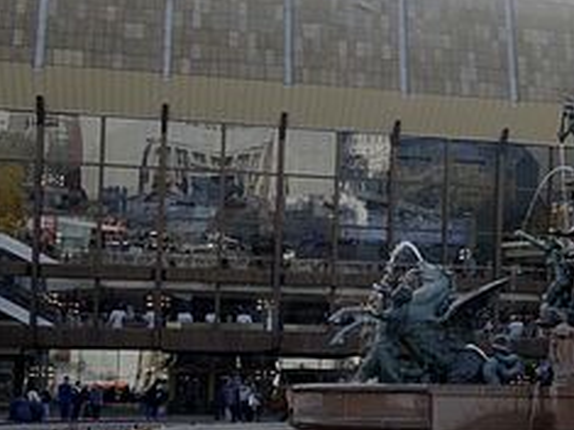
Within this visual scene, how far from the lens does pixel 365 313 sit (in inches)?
851

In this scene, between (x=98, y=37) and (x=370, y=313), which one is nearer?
(x=370, y=313)

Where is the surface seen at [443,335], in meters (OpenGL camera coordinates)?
(2.94, -2.28, -21.51)

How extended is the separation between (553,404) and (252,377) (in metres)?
40.9

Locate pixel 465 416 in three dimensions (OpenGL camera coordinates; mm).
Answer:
(2813, -3184, -17962)

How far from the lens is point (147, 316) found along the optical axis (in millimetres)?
56133

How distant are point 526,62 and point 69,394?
2961cm

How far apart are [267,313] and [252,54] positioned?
41.8 ft

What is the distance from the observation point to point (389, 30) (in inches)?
2297

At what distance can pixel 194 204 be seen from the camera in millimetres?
58862

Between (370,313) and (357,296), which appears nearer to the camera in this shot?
(370,313)

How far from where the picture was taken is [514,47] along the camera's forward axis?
59159 millimetres

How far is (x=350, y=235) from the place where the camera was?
59956 millimetres

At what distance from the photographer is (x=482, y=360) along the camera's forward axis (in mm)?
21191

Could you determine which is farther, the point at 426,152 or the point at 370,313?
the point at 426,152

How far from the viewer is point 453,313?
21448mm

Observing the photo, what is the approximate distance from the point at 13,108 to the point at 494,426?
144 ft

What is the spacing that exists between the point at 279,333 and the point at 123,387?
8.22m

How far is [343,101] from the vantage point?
58134mm

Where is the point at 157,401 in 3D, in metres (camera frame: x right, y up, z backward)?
(-5.45, -7.91, -49.20)

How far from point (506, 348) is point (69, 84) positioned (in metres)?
38.0
